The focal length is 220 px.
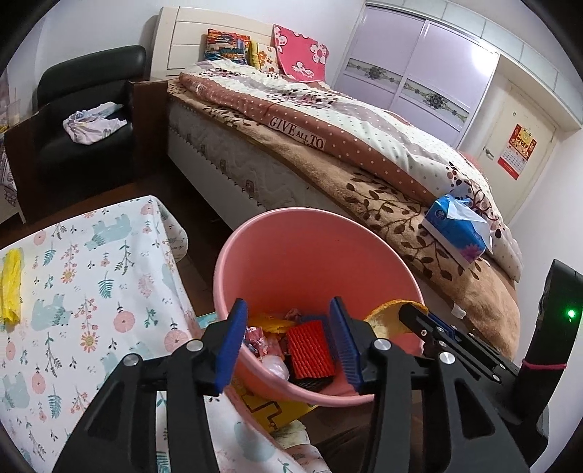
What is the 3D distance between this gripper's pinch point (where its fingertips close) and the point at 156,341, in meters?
0.12

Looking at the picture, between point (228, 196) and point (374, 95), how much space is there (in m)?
2.55

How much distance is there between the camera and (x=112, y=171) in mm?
817

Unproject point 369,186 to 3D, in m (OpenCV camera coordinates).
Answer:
(0.170, -0.132, 0.450)

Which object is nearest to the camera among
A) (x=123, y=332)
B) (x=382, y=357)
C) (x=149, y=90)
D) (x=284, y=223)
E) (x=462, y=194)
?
(x=382, y=357)

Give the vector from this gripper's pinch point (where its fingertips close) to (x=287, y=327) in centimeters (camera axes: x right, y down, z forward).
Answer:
(-0.4, 9.4, 21.6)

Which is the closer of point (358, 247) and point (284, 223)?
point (284, 223)

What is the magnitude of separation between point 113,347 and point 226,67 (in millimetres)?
1500

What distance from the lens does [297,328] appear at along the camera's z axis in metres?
0.34

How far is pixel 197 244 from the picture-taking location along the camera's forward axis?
890 millimetres

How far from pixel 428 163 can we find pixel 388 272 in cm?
31.1

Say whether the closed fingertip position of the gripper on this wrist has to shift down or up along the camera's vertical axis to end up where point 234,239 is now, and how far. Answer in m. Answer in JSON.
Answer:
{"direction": "up", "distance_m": 0.042}

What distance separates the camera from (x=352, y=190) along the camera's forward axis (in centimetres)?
43.6

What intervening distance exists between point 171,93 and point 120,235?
41.13 inches

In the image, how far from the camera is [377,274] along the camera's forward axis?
0.29 metres

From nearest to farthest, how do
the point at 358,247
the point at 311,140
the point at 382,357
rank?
1. the point at 382,357
2. the point at 358,247
3. the point at 311,140

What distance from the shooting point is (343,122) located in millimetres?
487

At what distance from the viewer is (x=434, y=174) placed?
1.306 feet

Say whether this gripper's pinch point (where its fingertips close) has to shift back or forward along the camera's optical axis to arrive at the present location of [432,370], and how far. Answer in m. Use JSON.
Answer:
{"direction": "back", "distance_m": 0.066}

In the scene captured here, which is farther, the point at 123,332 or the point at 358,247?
the point at 358,247

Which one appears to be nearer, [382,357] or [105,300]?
[382,357]

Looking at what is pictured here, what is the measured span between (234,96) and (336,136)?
16.82 inches

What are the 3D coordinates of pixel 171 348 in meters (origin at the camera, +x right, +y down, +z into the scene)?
(-0.096, 0.082, 0.150)

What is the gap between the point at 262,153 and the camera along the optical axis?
56.4 cm

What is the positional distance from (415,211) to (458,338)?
35.0 centimetres

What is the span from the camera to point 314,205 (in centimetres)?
51.2

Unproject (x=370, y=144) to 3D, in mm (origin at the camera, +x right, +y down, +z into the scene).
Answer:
(177, -228, 440)
